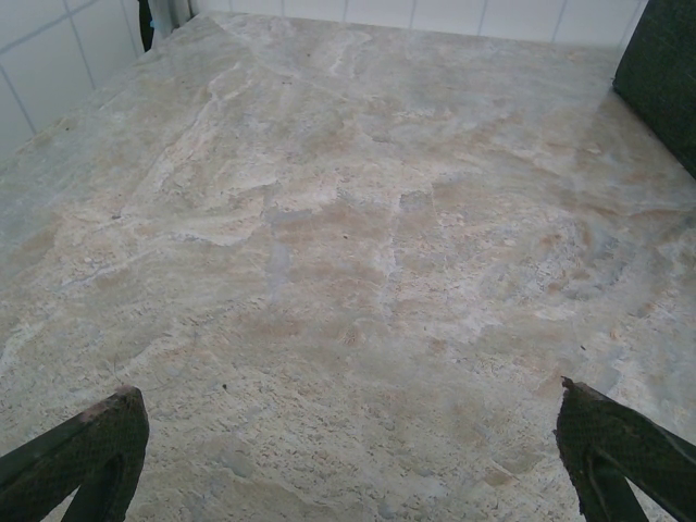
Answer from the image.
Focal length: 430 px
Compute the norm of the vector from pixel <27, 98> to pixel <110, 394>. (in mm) 288 mm
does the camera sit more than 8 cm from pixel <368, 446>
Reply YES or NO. YES
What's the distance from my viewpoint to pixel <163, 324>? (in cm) 17 cm
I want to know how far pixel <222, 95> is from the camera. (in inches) 12 in
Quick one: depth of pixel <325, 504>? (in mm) 128 mm
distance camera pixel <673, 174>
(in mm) 262 mm
